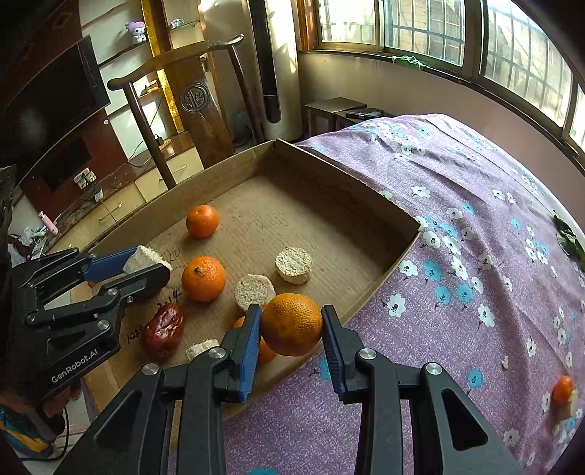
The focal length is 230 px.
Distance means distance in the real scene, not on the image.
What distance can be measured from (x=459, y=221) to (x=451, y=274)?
81 mm

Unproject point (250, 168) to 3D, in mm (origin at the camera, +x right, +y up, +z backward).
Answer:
(-48, 104, -263)

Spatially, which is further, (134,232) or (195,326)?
(134,232)

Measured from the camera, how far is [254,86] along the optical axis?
56.18 inches

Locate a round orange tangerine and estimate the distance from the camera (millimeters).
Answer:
[291,324], 100 millimeters

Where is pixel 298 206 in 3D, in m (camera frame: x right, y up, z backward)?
(0.010, 0.049, -0.235)

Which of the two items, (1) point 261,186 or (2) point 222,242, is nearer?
(2) point 222,242

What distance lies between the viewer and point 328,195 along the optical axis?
0.777ft

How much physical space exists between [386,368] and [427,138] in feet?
1.50

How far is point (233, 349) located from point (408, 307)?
0.15m

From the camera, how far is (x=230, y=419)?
0.415 feet

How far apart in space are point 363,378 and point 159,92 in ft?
6.73

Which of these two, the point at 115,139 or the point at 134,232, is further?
the point at 115,139

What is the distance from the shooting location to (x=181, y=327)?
15.3 cm

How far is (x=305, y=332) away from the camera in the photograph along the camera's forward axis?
100 mm

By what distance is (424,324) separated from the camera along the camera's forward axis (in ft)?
0.51

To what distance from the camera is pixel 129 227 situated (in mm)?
197

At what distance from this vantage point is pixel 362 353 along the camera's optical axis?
73 mm
